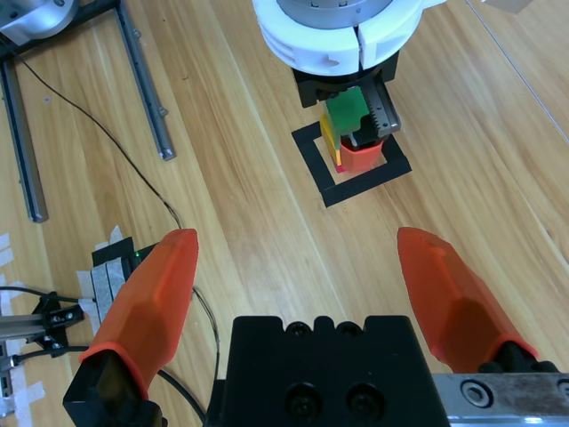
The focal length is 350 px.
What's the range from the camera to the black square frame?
385mm

